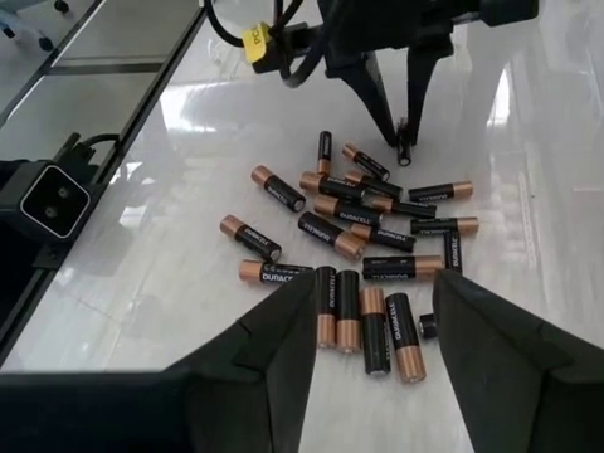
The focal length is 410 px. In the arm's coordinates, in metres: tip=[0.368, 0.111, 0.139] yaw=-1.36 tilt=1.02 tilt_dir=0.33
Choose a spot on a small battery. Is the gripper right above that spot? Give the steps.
Small battery: pixel (371, 297)
Going straight down, the gripper lands at: (401, 409)
Gap right in the image ≈ -0.011 m
Gap up in the image ≈ 0.059 m
Image right, in the arm's axes = (cos(yaw), sin(yaw)) = (cos(-1.36), sin(-1.36)) = (0.209, -0.978)
Image up, in the arm's axes = (-sin(yaw), cos(yaw)) = (0.978, 0.209)
Move = gap right × image right + gap up × image up = -0.011 × (0.209, -0.978) + 0.059 × (0.978, 0.209) = (0.055, 0.023) m
Goal = tip + move = (0.368, 0.111) + (0.055, 0.023) = (0.423, 0.134) m
Length of the move = √(0.055² + 0.023²) = 0.060 m
Lined up (within 0.02 m)? 0.060 ≥ 0.02, so no
